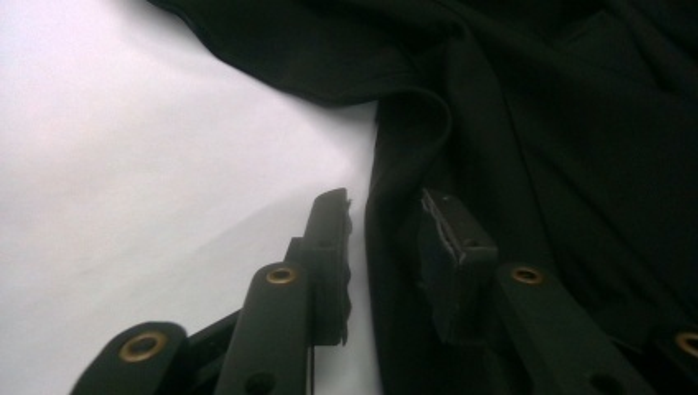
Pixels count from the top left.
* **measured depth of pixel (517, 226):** 11.9 centimetres
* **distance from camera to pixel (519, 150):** 14.3 centimetres
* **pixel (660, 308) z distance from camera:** 11.3 centimetres
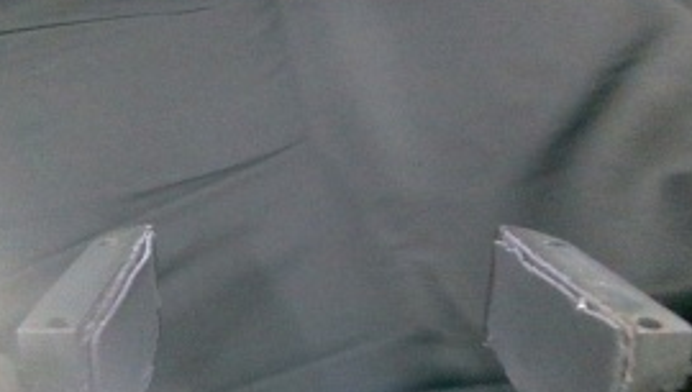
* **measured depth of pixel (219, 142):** 15.2 centimetres
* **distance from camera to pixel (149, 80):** 16.4 centimetres
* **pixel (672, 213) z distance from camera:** 14.5 centimetres
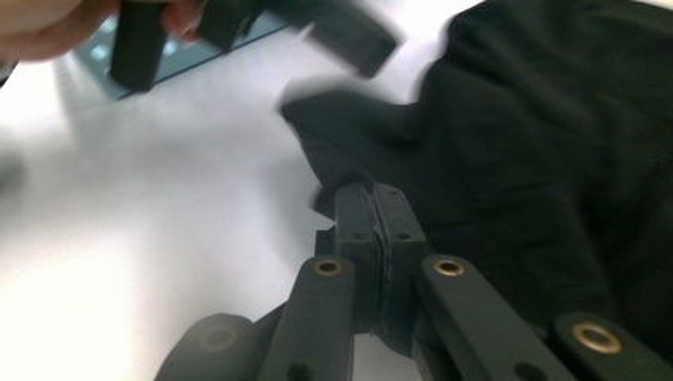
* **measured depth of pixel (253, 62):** 28.9 centimetres
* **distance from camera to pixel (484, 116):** 18.9 centimetres
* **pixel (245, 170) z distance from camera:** 21.8 centimetres
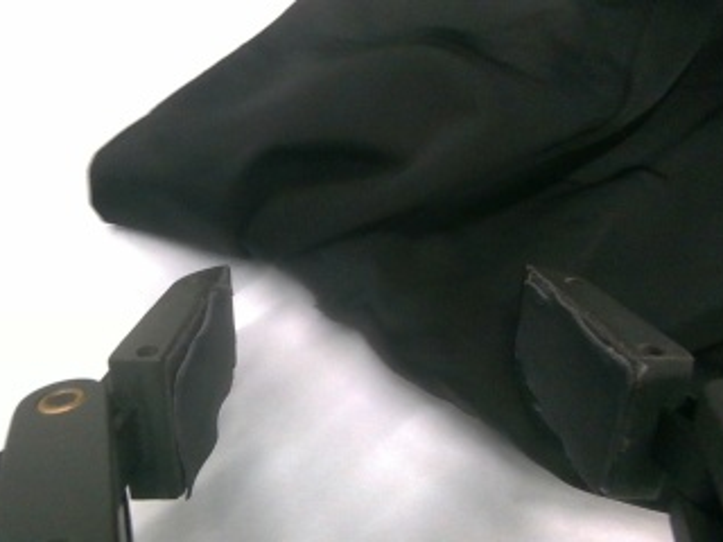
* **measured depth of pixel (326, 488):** 12.1 centimetres
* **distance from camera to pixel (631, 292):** 12.6 centimetres
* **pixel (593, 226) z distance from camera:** 13.0 centimetres
